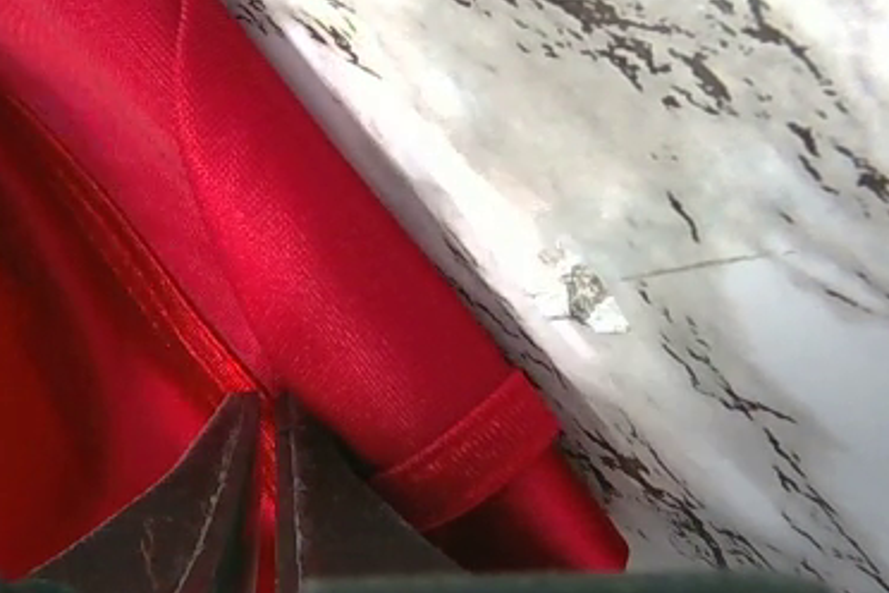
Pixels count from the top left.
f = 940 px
Query: What is the fingertip distance to the cloth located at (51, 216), in inches?
Result: That's about 2.0 inches.
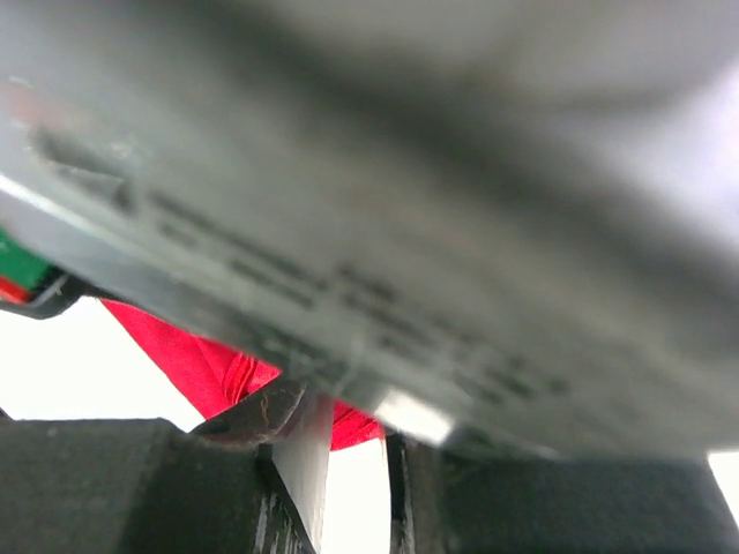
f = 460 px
Query: What is the fingertip distance to the cloth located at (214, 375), in inches?
Result: That's about 2.7 inches.
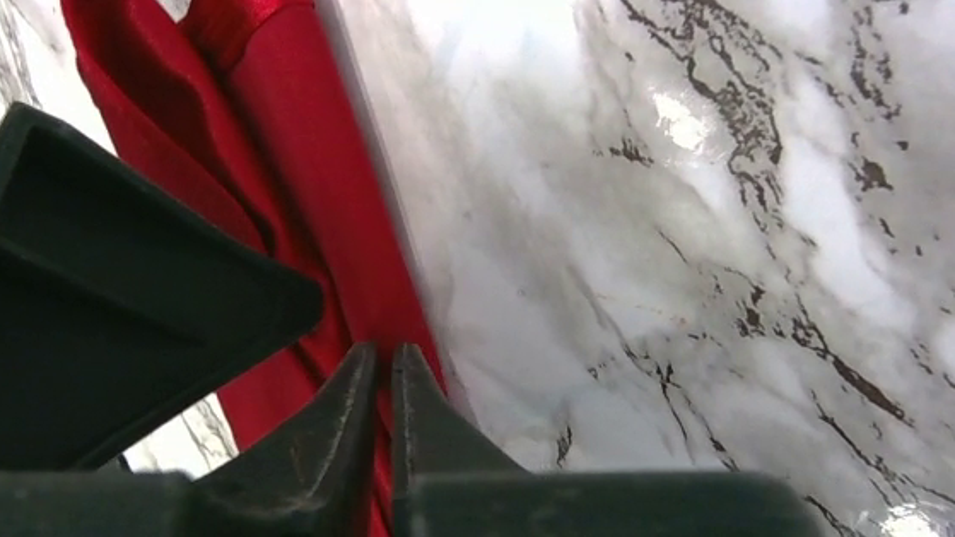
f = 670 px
Query: What is the fingertip distance to the cloth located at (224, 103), in inches?
Result: That's about 2.8 inches.
